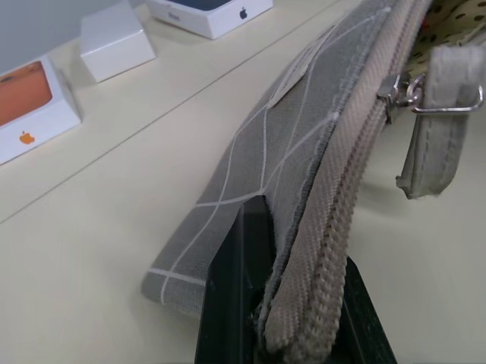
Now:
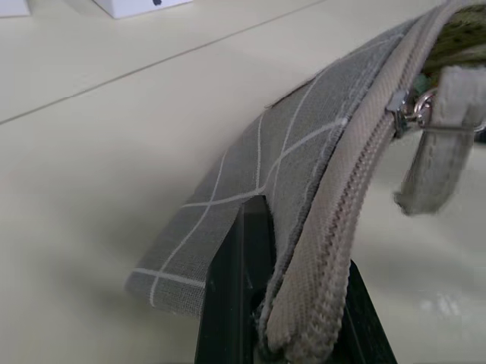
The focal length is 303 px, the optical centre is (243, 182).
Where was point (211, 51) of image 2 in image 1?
[298, 36]
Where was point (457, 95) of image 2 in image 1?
moved
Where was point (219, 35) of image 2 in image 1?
[304, 22]
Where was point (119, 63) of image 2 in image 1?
[225, 67]
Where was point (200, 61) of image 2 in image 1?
[290, 46]
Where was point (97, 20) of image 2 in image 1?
[204, 45]
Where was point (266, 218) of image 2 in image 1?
on the gripper
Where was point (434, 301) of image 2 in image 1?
out of view
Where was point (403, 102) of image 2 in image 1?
moved
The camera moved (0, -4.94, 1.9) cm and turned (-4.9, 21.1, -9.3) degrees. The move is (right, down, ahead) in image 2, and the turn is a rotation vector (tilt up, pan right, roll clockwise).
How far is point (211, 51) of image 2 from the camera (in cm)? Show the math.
Match in image 1: (298, 36)
Lens distortion: small
Without the rotation = (298, 36) rotated by (4.9, -21.1, 9.3) degrees = (212, 7)
Shift in y = 7 - 51 = -44 px
Pixels from centre = 7 - 182 = -175 px
Depth = (focal length * move down - pixels from centre * move ahead) / shift = (303 * (-4.94) - (-175) * 1.9) / (-44) = (-1496.82 - (-332.5)) / (-44) = -1164.32 / (-44) = 26.5 cm
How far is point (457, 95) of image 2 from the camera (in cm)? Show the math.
Match in image 1: it moved, so can't triangulate
Depth by eye: about 6.4 cm
